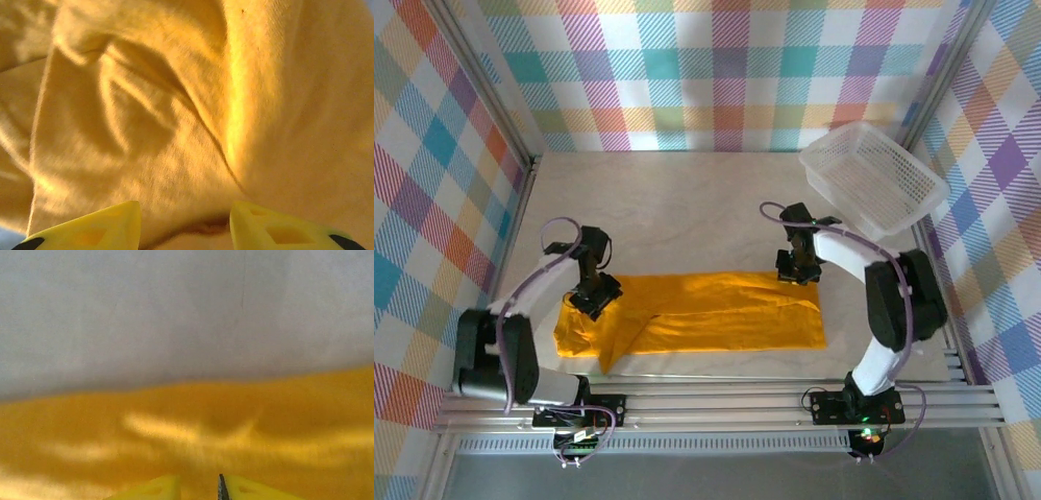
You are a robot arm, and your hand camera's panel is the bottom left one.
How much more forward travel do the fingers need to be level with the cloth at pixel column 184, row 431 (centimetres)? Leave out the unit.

1.2

